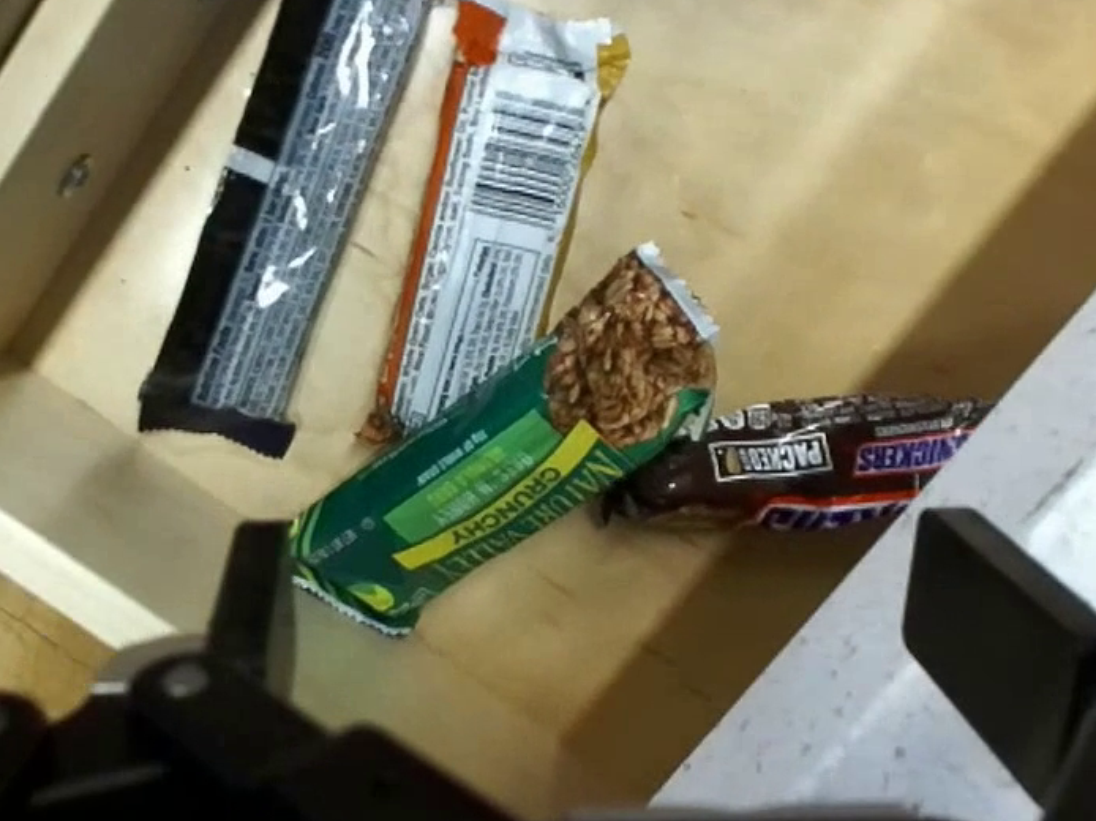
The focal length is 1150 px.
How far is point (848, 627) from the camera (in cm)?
21.3
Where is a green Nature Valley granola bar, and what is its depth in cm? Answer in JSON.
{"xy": [589, 401], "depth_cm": 28.5}
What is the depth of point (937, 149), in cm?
31.6
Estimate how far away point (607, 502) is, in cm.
32.8
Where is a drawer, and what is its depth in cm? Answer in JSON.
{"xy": [954, 59], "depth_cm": 31.1}
